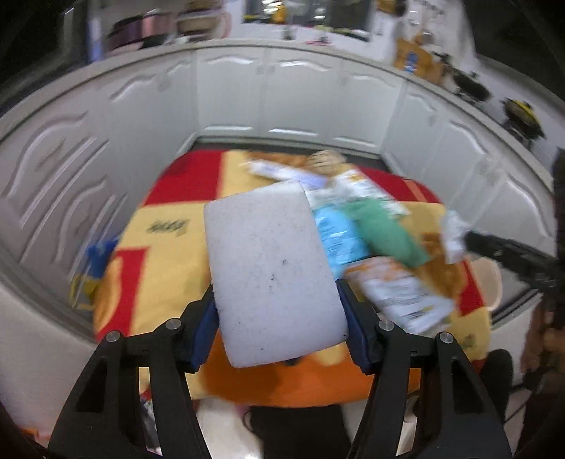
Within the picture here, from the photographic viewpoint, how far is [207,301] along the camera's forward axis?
0.094 m

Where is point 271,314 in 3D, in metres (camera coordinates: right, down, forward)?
(-0.004, 0.038, 0.093)

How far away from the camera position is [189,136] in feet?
4.027

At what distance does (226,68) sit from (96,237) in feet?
3.824

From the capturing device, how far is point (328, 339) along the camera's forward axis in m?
0.088

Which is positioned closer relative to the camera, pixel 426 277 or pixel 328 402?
pixel 328 402

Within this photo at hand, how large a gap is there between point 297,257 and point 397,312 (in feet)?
0.383

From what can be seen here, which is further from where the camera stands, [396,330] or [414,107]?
[414,107]

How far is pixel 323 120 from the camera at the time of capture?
1.315 metres

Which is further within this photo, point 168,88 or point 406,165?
point 406,165

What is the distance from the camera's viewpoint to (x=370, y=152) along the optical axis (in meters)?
1.484

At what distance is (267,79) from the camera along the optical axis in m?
1.099

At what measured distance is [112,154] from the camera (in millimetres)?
512

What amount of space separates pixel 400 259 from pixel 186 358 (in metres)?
0.250

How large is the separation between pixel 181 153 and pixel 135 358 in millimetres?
1289

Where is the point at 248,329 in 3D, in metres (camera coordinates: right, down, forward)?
(-0.014, 0.045, 0.091)

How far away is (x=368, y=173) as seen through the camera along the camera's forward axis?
0.410 meters

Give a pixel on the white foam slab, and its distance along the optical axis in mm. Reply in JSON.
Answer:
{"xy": [272, 268], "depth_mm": 103}
